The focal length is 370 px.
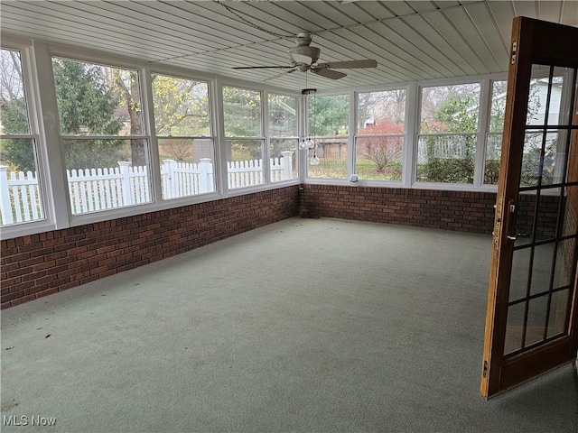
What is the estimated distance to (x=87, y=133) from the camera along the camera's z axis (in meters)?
4.23

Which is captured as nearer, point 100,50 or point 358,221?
point 100,50

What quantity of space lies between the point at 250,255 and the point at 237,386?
2.84 metres

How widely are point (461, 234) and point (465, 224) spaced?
306mm

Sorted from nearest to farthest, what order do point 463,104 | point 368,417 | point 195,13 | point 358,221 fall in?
point 368,417 → point 195,13 → point 463,104 → point 358,221

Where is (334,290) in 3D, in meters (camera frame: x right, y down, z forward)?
(0.48, 0.78, 3.91)

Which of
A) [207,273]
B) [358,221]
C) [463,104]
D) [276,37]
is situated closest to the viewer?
[276,37]

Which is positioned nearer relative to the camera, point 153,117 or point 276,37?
point 276,37

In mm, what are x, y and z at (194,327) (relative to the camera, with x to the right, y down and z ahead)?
(-802, 940, 3150)

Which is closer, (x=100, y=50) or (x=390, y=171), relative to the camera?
(x=100, y=50)

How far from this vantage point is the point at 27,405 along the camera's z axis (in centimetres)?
221

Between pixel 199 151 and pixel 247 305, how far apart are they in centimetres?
292

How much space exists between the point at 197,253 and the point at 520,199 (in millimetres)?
4229

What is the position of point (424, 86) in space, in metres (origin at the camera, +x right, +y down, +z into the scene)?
(2.37, -2.27, 6.46)

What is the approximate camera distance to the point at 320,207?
25.9 ft

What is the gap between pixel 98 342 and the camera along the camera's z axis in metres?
2.92

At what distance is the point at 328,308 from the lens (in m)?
3.46

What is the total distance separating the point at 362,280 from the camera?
4148 mm

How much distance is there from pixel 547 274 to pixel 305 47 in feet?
8.34

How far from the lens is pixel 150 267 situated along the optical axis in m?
4.75

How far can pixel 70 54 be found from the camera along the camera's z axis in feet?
12.9

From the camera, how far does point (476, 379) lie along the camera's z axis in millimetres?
2418

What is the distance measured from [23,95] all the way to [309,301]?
347 cm
